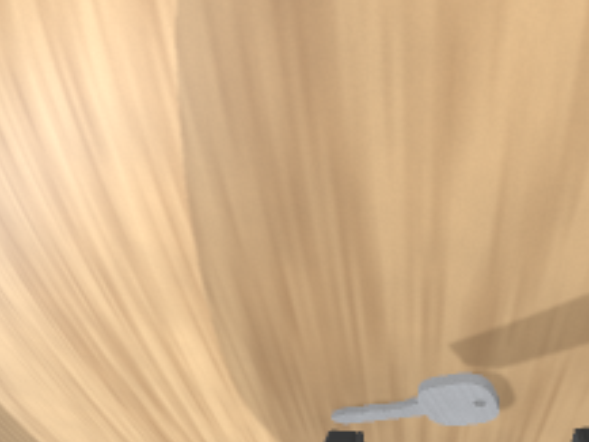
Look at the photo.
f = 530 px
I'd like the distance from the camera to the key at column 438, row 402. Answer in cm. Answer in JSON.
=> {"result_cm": 14.8}
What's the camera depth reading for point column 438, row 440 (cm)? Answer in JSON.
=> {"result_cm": 17.0}
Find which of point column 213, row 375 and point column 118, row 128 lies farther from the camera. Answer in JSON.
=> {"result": "point column 213, row 375"}
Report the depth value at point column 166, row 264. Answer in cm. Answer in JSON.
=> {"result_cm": 14.5}
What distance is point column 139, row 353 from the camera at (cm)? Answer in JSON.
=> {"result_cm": 18.1}
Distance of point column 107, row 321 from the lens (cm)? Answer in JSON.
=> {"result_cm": 17.3}
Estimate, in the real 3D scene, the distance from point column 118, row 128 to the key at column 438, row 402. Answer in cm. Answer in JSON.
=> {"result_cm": 11.7}
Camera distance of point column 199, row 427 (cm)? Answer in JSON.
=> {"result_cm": 20.9}
